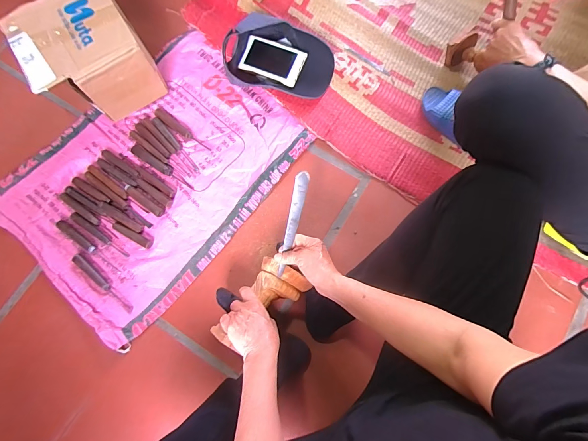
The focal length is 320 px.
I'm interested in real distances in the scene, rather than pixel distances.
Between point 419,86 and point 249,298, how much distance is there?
65.0cm

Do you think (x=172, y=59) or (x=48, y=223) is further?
(x=172, y=59)

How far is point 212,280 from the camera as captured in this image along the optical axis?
0.688 meters

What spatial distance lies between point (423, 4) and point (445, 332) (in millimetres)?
862

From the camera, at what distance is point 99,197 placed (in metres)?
0.726

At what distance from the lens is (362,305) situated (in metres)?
0.451

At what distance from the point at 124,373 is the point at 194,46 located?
2.580ft

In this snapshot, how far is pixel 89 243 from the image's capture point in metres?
0.706

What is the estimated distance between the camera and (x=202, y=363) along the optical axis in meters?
0.651

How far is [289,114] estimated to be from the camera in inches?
30.61

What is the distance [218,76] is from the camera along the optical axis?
31.43 inches

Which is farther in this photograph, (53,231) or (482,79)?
(53,231)

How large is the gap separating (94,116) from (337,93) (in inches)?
23.60

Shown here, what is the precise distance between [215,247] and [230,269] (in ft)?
0.199

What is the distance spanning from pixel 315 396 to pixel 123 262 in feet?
1.620

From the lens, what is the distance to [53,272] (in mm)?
675

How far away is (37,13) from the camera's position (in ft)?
2.134

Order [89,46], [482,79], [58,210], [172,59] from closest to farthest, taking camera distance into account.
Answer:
[482,79]
[89,46]
[58,210]
[172,59]

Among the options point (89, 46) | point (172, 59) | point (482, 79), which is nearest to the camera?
point (482, 79)

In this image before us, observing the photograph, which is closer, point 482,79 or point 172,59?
point 482,79

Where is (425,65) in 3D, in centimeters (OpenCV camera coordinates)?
(32.8, -38.7, 79.4)

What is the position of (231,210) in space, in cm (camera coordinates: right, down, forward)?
(-14.0, -2.3, 71.5)

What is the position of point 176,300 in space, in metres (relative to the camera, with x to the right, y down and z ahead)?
(-0.251, 0.170, 0.681)
